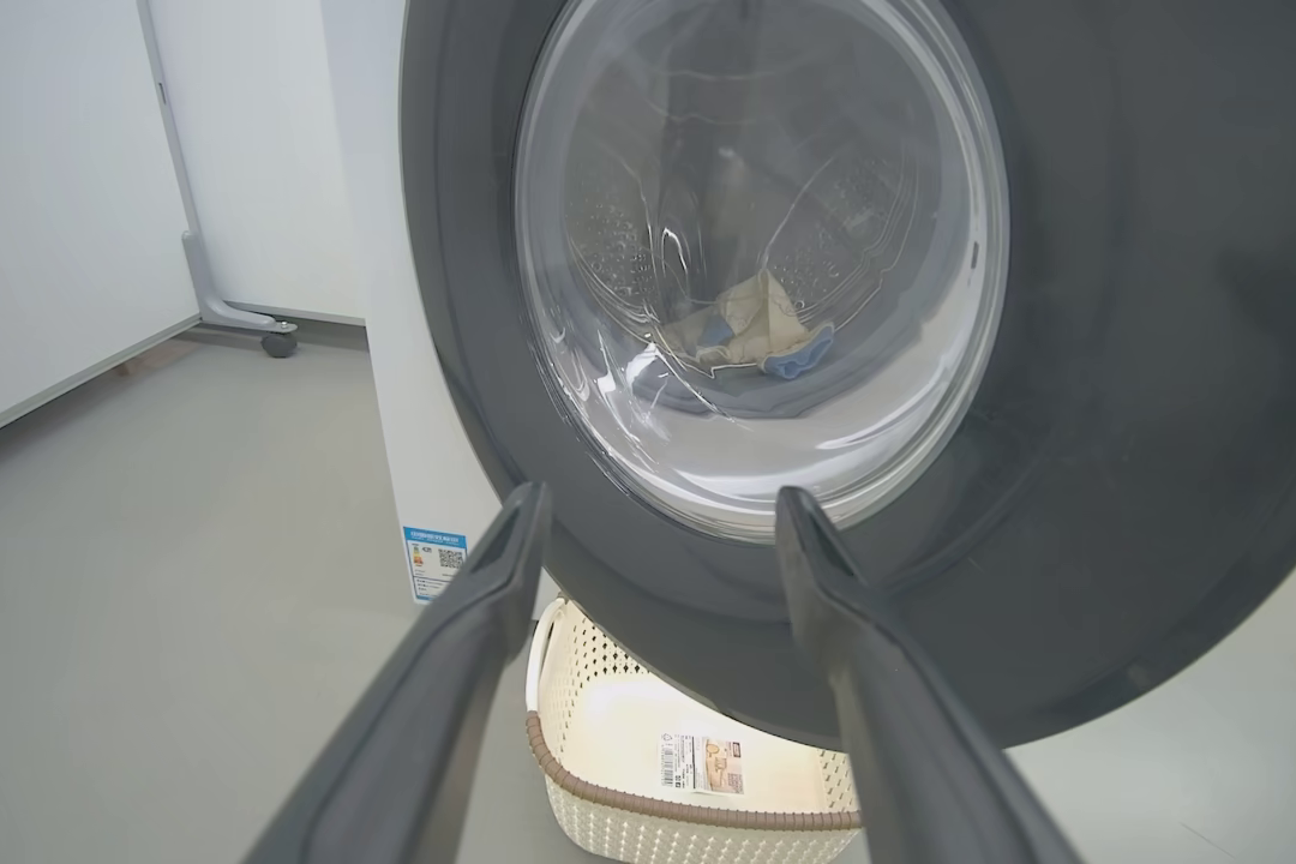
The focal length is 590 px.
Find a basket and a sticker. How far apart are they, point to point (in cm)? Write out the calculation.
Basket: at (604, 709), depth ≈ 58.0 cm
Sticker: at (700, 760), depth ≈ 54.3 cm
Offset in the image plane ≈ 9.8 cm
Depth offset = 58.0 - 54.3 = 3.7 cm
Distance = sqrt(offset in the image plane^2 + depth offset^2) = sqrt(9.8^2 + 3.7^2) = 10.5 cm
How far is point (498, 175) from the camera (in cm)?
38.2
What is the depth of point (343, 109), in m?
0.39
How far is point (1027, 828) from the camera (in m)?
0.05
